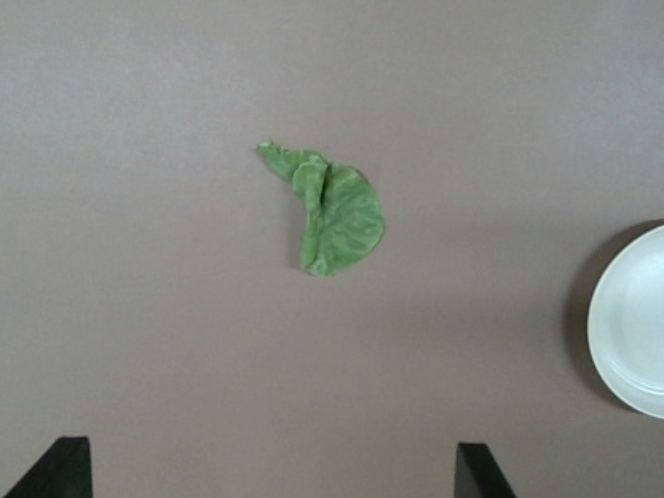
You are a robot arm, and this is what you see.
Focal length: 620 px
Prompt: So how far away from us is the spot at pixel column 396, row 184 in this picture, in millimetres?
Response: approx. 599 mm

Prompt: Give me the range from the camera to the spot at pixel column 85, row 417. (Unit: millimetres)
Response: approx. 635 mm

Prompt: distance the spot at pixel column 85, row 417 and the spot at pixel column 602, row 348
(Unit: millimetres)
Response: approx. 525 mm

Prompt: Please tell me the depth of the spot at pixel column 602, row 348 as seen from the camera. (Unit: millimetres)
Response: approx. 606 mm

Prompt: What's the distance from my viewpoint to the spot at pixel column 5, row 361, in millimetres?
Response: approx. 626 mm

